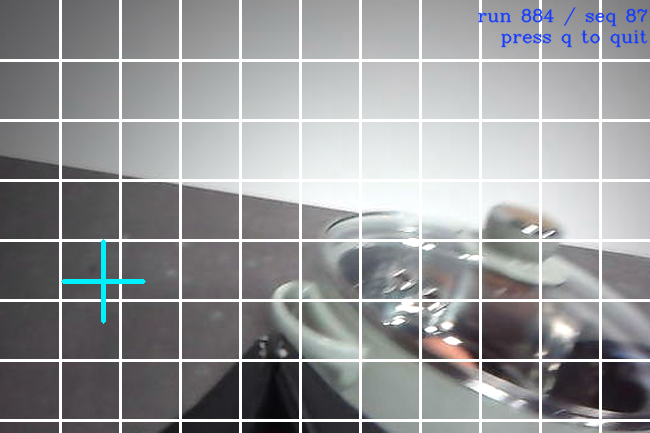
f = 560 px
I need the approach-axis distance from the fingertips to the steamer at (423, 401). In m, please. around 0.127 m
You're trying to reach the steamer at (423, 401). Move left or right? right
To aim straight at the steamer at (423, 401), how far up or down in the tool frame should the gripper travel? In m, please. down 0.107 m
